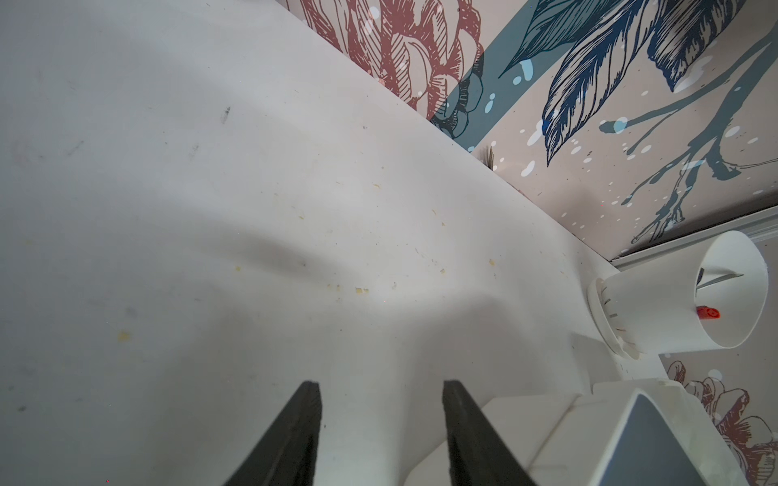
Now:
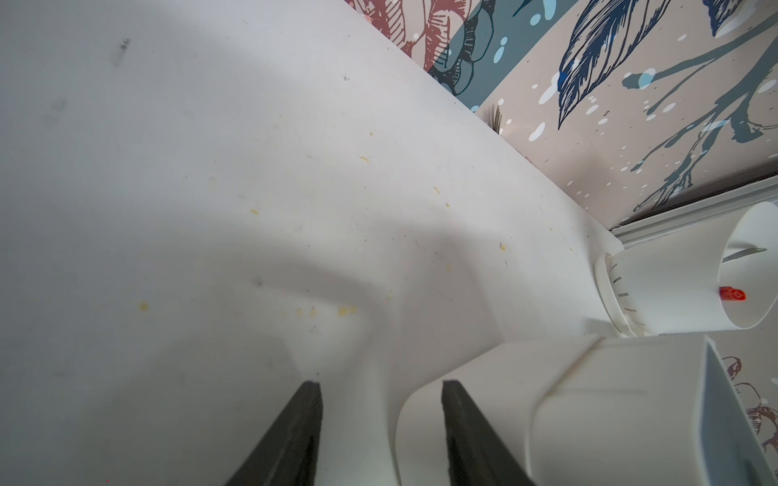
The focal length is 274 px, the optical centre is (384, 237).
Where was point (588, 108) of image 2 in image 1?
[572, 149]
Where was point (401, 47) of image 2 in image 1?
[408, 102]
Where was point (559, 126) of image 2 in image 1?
[548, 164]
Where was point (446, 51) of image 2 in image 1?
[445, 104]
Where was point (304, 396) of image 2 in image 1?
on the gripper
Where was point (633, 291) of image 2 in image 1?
[622, 313]
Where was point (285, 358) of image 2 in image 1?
[319, 316]
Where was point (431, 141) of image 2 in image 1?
[430, 174]
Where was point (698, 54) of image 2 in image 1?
[662, 106]
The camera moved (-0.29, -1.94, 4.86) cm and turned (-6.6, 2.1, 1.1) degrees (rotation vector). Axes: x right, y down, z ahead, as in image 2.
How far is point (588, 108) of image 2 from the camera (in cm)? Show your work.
In image 1: (572, 149)
Lens distortion: small, but non-square pixels can throw off triangulation
Estimated depth ≈ 38.4 cm
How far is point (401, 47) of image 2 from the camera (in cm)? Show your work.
In image 1: (408, 102)
Lens distortion: small, but non-square pixels can throw off triangulation
Estimated depth ≈ 28.3 cm
